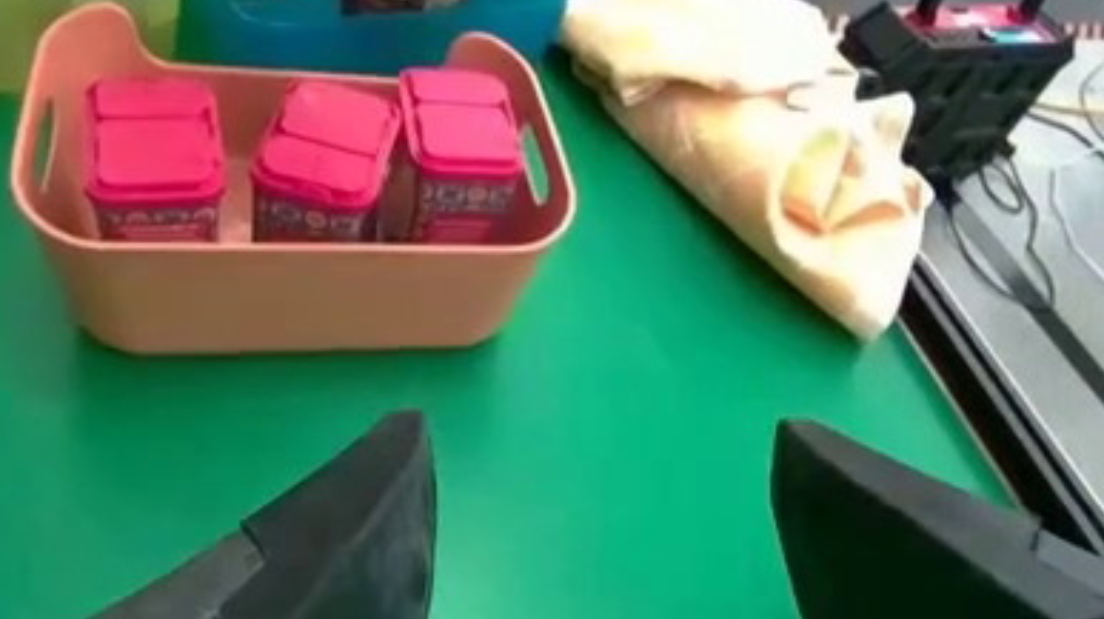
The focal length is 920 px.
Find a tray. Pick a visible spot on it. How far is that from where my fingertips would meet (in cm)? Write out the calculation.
Where the fingertips would meet: pixel (618, 450), depth ≈ 10.9 cm
Tray: pixel (289, 258), depth ≈ 33.4 cm
Ahead = object depth − fingertip depth = 33.4 − 10.9 = 22.5 cm
Right of the fingertips ≈ -9.7 cm
Down from the fingertips ≈ -3.2 cm
Total distance = √(ahead² + right² + down²) = √(22.5² + (-9.7)² + (-3.2)²) = 24.7 cm
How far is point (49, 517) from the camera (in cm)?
31.8
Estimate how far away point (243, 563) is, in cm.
6.8
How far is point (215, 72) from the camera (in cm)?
40.3
